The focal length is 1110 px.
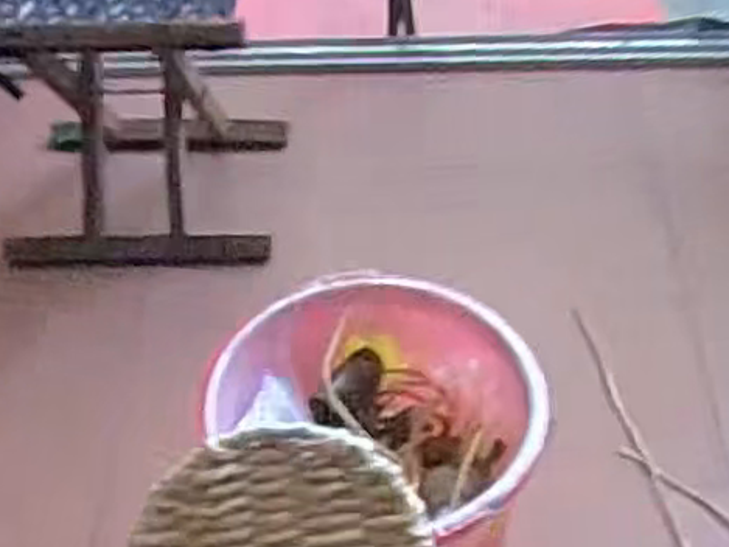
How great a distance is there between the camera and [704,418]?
41.95 inches

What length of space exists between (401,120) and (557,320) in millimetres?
390

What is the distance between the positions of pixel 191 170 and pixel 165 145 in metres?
0.04

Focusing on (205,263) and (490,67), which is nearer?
(205,263)

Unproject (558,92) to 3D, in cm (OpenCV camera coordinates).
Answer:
(25.5, -23.8, 145.8)

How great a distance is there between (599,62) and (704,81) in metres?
0.15

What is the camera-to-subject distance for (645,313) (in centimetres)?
115.6

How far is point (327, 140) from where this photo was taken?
1.40 m

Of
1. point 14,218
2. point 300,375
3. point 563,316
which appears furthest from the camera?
point 14,218

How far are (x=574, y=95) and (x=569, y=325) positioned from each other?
1.339ft

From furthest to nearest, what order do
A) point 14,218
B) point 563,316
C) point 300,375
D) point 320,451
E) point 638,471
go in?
1. point 14,218
2. point 563,316
3. point 638,471
4. point 300,375
5. point 320,451

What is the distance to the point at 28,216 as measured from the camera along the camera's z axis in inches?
54.86

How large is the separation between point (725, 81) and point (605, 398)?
53.5 cm

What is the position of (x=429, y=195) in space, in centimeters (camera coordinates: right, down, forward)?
(8.5, -10.3, 145.2)

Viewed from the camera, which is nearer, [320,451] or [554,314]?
[320,451]

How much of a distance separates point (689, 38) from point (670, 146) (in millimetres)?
173

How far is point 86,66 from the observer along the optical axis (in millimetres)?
1226

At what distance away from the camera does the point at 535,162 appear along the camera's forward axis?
1.46 m

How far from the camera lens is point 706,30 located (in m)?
1.50

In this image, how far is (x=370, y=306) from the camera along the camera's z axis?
0.88 metres

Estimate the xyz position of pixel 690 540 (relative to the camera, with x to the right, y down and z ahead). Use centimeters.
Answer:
(28.5, 23.3, 98.0)

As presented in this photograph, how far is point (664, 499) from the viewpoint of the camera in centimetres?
101.3

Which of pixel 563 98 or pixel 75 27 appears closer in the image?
pixel 75 27
